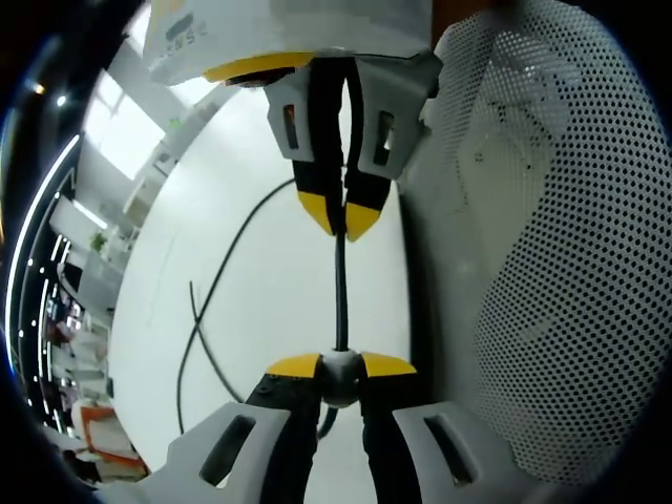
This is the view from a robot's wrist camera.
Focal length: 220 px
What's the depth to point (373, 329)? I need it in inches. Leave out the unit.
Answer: 7.7
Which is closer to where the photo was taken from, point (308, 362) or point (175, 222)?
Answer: point (308, 362)
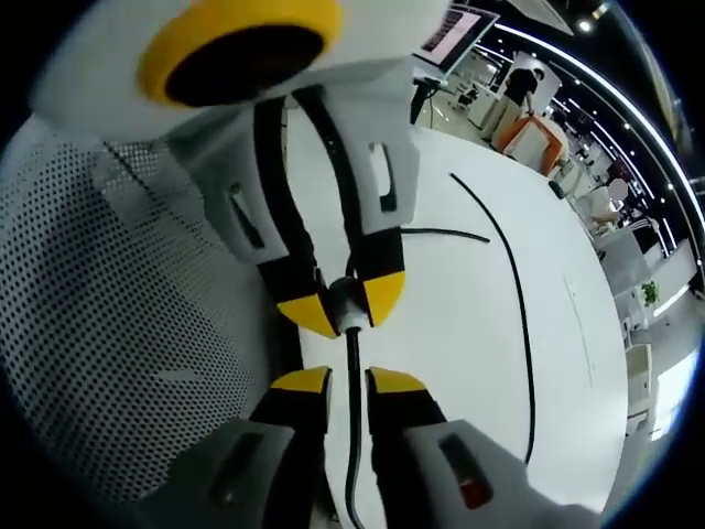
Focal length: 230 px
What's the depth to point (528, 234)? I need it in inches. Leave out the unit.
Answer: 15.6
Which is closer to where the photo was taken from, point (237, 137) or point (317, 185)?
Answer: point (237, 137)
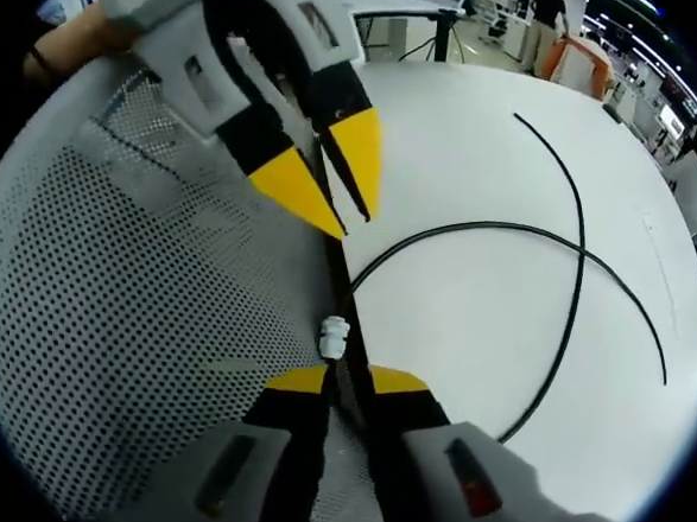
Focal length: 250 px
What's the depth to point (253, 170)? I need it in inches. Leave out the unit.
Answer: 3.2
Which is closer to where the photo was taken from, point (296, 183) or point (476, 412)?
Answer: point (296, 183)
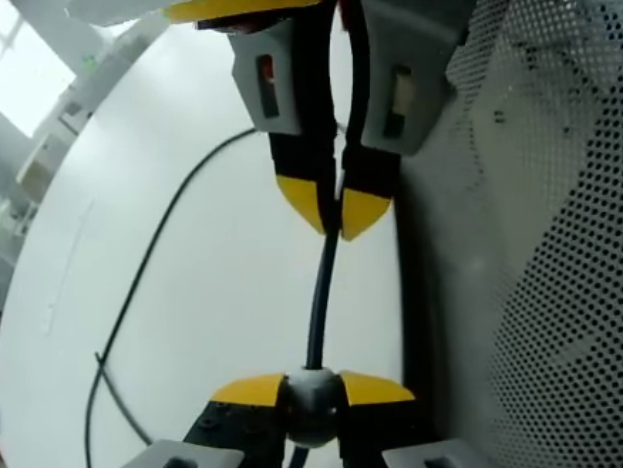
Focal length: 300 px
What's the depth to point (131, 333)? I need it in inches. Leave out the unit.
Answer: 11.0
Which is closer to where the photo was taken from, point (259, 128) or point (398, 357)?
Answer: point (259, 128)
